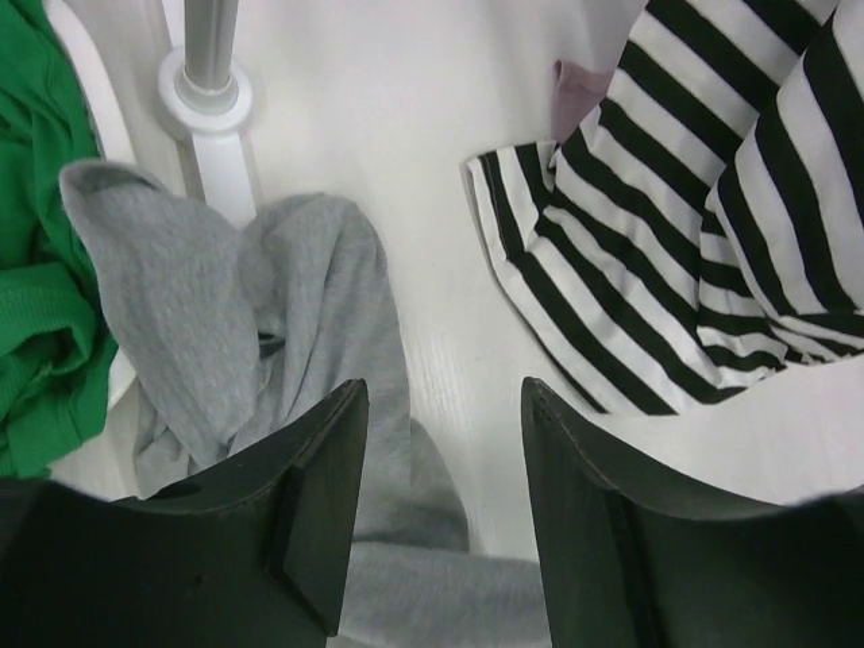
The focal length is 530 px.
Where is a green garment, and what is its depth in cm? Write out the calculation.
Pixel: (58, 347)
Edge pixels: (58, 43), (58, 458)
Apparent size = 458 - 43 = 415 px
Real size ≈ 19.1 cm
Depth = focal length * real size / apparent size = 530 * 19.1 / 415 = 24.4 cm
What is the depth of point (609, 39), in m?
0.496
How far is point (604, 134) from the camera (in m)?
0.386
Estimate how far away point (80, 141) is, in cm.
24.9
